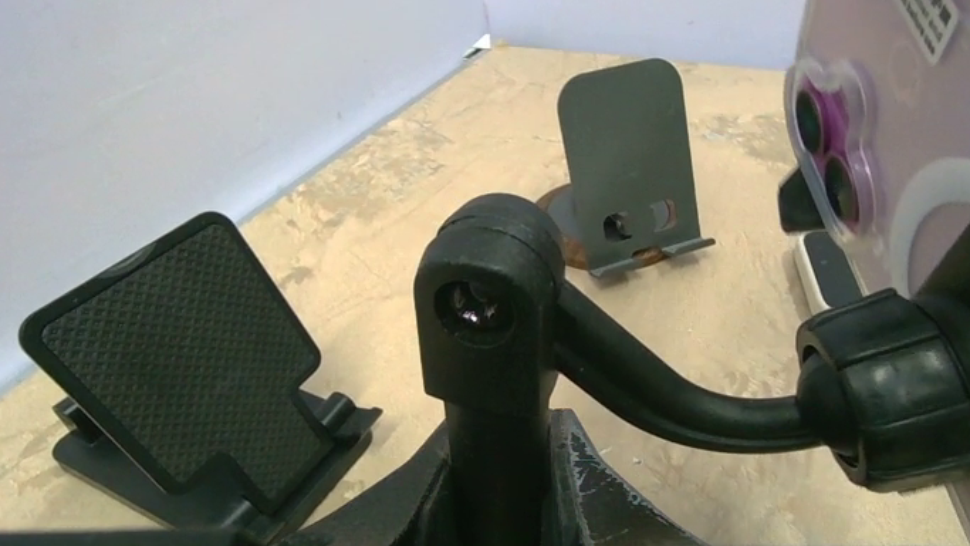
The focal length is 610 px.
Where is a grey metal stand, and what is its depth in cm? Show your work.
Pixel: (634, 159)
Edge pixels: (596, 70), (636, 268)
Size in pixels = sqrt((636 - 596)^2 + (268 - 70)^2) = 202 px
Actual size ≈ 10.1 cm
Depth = focal length * actual size / size in pixels = 610 * 10.1 / 202 = 30.5 cm
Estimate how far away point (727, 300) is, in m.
0.308
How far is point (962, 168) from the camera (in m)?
0.098
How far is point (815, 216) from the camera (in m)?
0.145
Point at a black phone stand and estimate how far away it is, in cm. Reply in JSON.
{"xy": [492, 302], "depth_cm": 8.0}
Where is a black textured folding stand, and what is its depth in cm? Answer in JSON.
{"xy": [178, 359], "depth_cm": 18.7}
